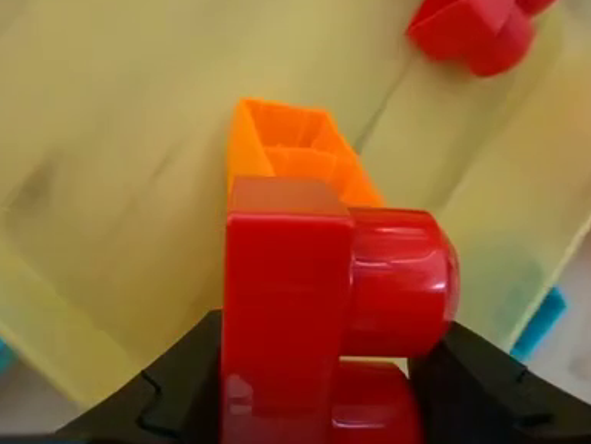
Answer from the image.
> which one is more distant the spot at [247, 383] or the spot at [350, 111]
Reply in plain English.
It would be the spot at [350, 111].
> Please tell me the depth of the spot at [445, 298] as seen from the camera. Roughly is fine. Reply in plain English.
8 cm, roughly.
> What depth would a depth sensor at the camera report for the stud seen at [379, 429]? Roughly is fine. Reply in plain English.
Somewhere near 8 cm.
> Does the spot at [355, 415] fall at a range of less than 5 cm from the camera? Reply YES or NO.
NO.
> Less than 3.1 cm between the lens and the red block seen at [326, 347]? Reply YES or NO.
NO.
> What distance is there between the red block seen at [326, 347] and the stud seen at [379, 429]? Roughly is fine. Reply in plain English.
The distance is about 2 cm.
